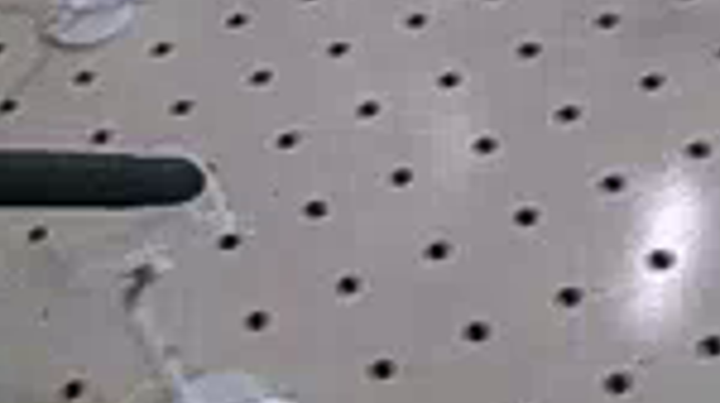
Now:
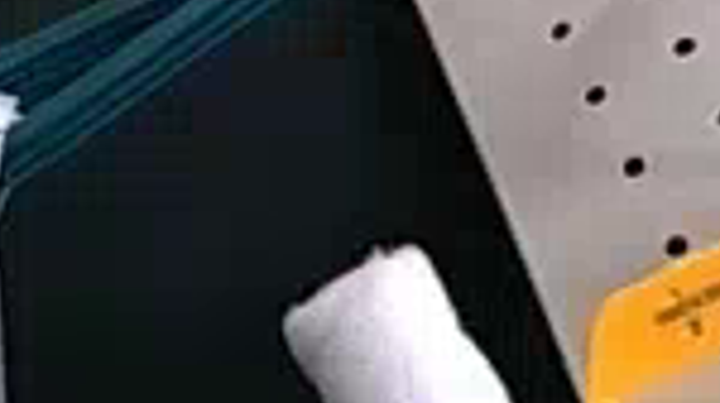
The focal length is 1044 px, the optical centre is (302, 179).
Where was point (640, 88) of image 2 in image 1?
out of view
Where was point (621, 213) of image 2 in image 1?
out of view
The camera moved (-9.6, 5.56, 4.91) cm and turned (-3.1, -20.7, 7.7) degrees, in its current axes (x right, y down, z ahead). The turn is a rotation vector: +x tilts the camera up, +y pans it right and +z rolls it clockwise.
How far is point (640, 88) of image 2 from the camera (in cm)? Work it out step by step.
Same point in image 1: out of view, so can't triangulate
Depth ≈ 30.7 cm
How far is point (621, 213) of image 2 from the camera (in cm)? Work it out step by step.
Same point in image 1: out of view, so can't triangulate
Depth ≈ 29.2 cm
